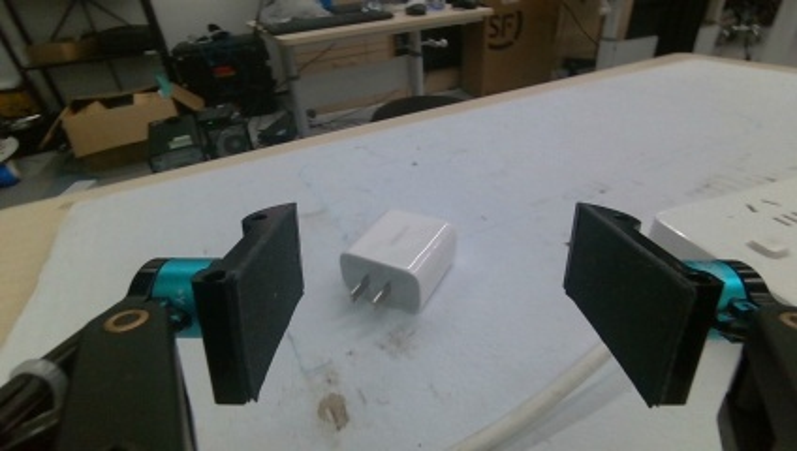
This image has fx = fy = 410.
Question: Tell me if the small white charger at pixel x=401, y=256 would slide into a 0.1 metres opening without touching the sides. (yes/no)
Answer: yes

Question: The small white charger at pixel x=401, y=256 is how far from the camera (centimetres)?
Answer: 20.3 centimetres

